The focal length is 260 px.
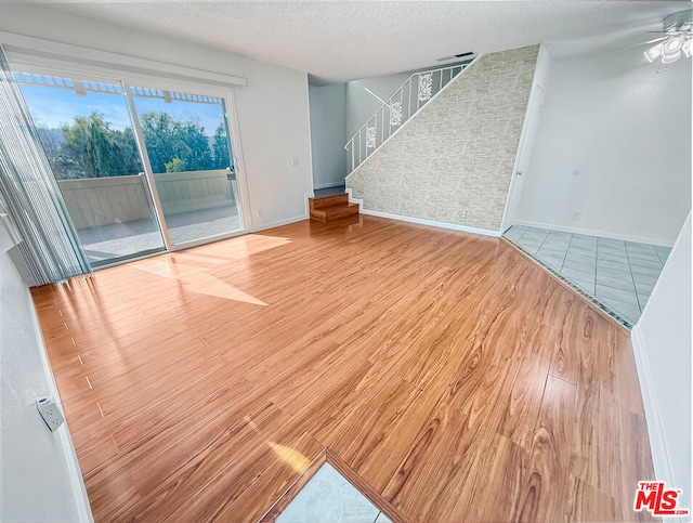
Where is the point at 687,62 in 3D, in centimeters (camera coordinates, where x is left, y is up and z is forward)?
(-426, 249, 329)

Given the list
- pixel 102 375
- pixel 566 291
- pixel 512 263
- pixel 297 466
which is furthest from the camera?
pixel 512 263

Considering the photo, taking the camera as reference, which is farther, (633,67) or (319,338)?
(633,67)

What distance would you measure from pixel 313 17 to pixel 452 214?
3.39 metres

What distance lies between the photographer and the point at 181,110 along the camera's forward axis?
3.49 m

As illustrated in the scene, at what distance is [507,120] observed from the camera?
3746 mm

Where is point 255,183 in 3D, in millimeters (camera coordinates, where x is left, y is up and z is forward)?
(1516, 1292, 4367)

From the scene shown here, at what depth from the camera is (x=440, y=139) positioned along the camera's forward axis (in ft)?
14.4

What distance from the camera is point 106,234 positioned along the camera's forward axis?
3.59 metres

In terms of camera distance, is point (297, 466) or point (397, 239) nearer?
point (297, 466)

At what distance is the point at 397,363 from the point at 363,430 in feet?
1.76

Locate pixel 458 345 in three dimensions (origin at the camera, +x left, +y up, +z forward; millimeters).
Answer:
(-819, -617, 1926)

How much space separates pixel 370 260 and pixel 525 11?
2.86m

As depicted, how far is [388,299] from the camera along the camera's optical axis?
2.53 meters

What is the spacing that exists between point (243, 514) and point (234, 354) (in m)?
0.97

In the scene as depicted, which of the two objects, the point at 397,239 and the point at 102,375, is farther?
the point at 397,239

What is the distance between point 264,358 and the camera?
5.96 ft

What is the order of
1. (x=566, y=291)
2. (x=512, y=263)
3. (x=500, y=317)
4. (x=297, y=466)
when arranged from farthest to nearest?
(x=512, y=263)
(x=566, y=291)
(x=500, y=317)
(x=297, y=466)

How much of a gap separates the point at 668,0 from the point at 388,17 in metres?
2.40

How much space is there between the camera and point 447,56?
3865mm

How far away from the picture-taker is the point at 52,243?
8.91ft

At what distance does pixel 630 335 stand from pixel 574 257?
1.84 metres

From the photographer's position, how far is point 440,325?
2.15 meters
